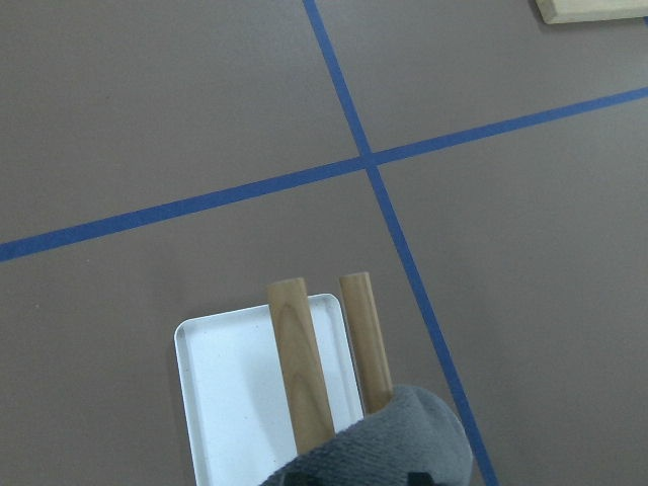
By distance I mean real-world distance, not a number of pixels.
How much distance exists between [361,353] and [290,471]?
66 millimetres

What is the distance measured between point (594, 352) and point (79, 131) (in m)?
0.41

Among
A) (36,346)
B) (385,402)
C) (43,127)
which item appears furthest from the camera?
(43,127)

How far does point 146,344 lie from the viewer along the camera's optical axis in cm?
27.4

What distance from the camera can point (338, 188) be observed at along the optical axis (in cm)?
33.9

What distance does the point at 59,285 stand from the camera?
0.872 feet

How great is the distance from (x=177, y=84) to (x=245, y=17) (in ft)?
0.25

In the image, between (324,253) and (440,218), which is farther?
(440,218)

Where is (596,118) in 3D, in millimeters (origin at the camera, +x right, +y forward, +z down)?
(260, 448, -121)

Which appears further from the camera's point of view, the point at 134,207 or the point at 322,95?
the point at 322,95

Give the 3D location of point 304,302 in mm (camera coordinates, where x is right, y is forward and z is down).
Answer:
(-7, 173, 21)

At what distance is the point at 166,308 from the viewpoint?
0.28 metres

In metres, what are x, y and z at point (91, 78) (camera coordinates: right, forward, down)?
(-0.147, 0.297, -0.106)

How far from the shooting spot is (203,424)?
0.27m

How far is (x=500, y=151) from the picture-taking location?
0.40m

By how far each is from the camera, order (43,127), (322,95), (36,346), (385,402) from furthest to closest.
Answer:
(322,95) → (43,127) → (36,346) → (385,402)

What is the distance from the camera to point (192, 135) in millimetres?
311

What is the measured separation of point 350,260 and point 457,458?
0.555 feet

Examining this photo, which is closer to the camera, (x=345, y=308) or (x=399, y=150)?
(x=345, y=308)

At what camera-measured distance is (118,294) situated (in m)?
0.28

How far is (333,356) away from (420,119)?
199 mm

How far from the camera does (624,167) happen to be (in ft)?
1.46

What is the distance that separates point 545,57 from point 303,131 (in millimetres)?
264
